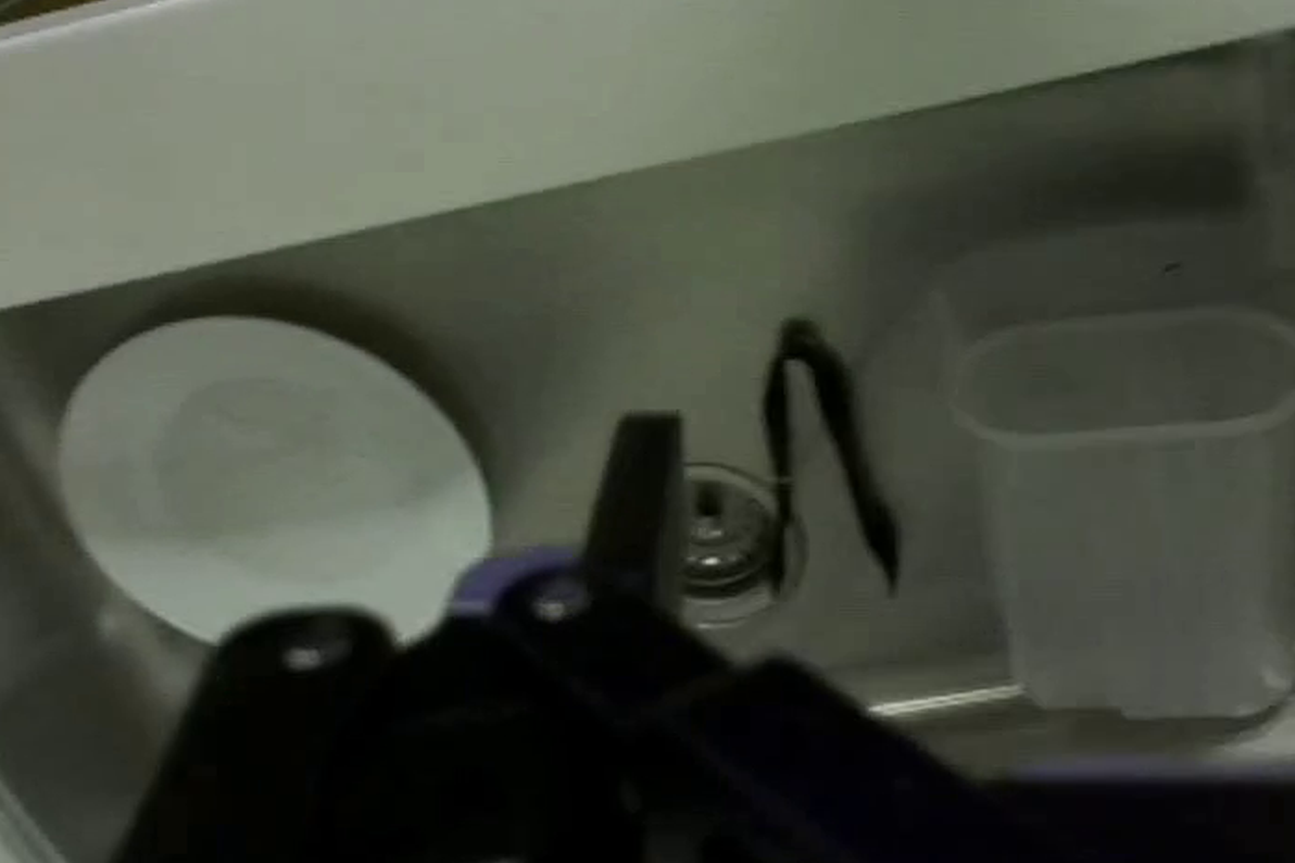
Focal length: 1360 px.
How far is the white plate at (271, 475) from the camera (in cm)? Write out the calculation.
True size ≈ 23.6 cm
Edges: (62, 487), (474, 464)
Apparent size = √((474 − 62)² + (487 − 464)²) = 413 px
Distance from the camera = focal length × true size / apparent size = 1360 × 23.6 / 413 = 77.7 cm
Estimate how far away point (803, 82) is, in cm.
49.3
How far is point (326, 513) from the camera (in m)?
0.751
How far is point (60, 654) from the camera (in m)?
0.779
